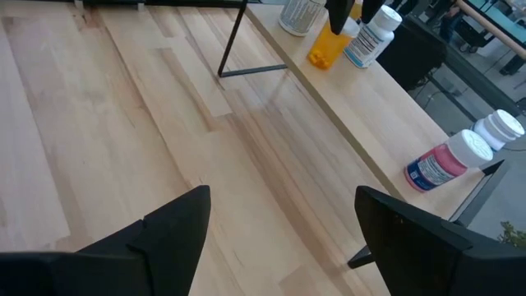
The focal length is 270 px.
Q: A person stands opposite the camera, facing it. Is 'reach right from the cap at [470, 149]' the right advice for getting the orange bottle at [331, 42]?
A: Yes
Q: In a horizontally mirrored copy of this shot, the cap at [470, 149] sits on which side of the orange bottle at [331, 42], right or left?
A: Left
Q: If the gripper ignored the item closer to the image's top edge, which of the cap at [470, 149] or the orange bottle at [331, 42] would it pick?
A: The cap
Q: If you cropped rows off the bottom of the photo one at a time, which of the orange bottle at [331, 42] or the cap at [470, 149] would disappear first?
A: The cap
